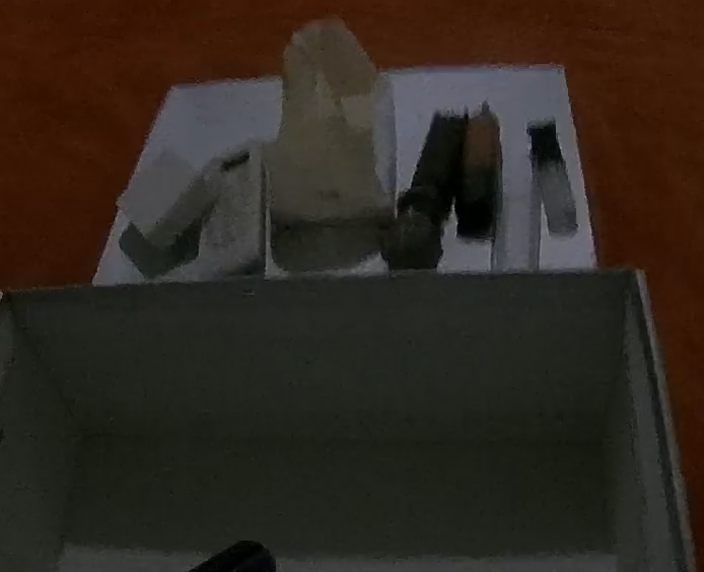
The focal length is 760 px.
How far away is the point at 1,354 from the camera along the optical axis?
38.7 centimetres

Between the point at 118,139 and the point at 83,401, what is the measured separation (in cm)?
33.4

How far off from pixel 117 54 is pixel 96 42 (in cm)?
5.6

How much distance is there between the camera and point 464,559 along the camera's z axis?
1.257ft

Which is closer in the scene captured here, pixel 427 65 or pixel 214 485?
pixel 214 485

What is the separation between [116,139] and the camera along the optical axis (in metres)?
0.70

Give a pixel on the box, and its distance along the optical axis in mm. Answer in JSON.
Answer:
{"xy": [338, 500], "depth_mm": 418}

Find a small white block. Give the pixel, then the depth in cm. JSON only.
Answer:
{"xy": [170, 195], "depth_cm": 52.7}

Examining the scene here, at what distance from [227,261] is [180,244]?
0.179 ft

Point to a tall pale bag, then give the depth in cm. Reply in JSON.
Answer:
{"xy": [327, 145], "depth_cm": 51.7}

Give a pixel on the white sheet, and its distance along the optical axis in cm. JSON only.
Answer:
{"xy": [530, 85], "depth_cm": 63.3}

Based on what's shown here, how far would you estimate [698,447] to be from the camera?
412 mm

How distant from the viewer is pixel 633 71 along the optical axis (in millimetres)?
676

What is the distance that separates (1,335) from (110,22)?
2.000ft

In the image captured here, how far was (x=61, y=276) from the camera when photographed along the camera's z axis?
58.4cm

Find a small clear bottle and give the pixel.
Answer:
[552,182]

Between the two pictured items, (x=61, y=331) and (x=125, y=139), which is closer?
(x=61, y=331)

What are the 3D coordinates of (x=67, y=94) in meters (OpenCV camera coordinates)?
(-0.319, -0.211, 0.771)

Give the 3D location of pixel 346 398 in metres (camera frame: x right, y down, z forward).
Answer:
(-0.004, 0.062, 0.416)

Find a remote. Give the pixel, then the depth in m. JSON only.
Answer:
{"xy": [236, 217], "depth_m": 0.525}

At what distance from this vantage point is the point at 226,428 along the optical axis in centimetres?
44.6

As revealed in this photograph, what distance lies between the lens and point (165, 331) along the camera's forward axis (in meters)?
0.40
